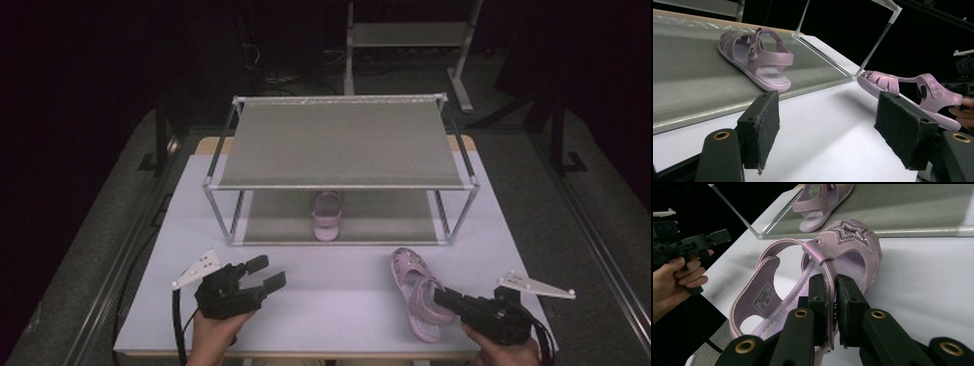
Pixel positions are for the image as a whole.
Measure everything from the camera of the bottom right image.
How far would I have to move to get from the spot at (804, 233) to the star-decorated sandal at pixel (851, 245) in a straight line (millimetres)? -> 230 millimetres
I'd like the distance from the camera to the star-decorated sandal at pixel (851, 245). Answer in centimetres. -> 13.2 centimetres
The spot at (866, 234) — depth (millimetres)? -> 150 millimetres
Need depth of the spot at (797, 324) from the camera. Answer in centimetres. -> 6.1 centimetres
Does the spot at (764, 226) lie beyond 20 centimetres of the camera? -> yes
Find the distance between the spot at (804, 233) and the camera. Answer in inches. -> 13.7 inches
